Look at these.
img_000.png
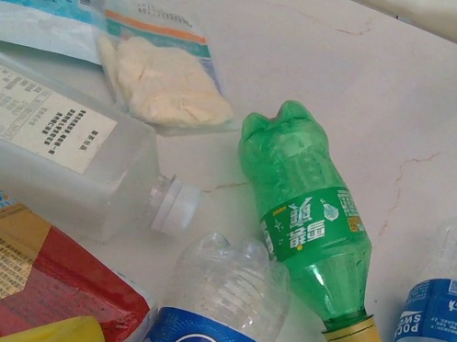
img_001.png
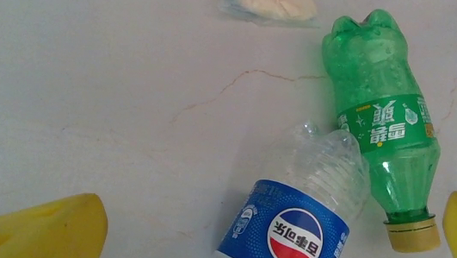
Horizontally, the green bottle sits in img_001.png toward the right.
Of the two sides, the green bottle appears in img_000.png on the right.
